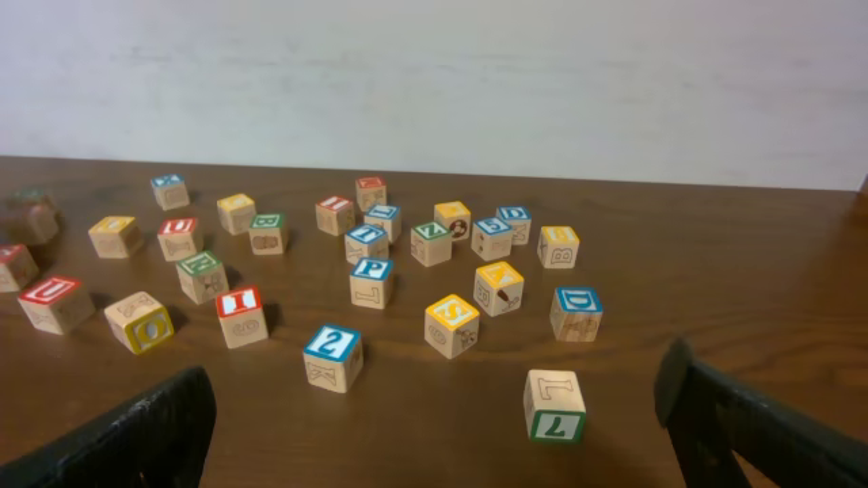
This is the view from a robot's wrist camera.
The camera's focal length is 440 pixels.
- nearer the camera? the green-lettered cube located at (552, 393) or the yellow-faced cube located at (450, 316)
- the green-lettered cube
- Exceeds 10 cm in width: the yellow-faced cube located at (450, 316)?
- no
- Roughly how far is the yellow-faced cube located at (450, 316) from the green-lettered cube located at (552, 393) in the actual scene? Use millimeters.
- 87 mm
